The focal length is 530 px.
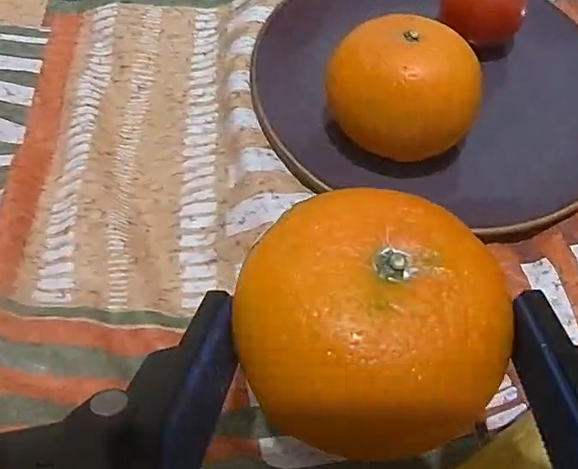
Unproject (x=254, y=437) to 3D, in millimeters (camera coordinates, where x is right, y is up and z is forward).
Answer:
(-14, -71, 173)

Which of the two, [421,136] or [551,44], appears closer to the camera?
[421,136]

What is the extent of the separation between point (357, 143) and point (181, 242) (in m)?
0.086

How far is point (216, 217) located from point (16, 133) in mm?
121

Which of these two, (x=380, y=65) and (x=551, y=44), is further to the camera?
(x=551, y=44)

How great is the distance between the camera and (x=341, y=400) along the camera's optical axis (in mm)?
94

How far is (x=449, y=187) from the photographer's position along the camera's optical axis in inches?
8.56

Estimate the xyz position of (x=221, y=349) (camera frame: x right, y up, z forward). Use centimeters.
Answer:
(-1.4, -2.3, 10.4)

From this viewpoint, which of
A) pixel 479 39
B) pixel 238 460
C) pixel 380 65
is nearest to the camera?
pixel 238 460

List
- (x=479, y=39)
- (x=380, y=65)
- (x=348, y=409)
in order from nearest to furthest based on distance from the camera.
1. (x=348, y=409)
2. (x=380, y=65)
3. (x=479, y=39)

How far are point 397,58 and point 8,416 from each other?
0.203 meters

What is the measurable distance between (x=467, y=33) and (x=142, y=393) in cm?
24.3

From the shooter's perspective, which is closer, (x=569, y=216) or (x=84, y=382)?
(x=84, y=382)

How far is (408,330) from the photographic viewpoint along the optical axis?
9.3 cm

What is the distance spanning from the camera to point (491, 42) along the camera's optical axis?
0.828ft

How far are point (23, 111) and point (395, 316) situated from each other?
240mm

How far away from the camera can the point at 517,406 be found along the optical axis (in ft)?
0.539

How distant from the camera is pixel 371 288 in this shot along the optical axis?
0.314ft

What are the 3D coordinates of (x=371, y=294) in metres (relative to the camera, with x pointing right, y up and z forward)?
(0.015, -0.011, 0.095)

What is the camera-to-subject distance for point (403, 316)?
94 mm

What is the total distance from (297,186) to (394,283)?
12.8cm

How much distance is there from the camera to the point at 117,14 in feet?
0.928

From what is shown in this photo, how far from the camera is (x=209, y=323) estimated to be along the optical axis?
10.4 centimetres
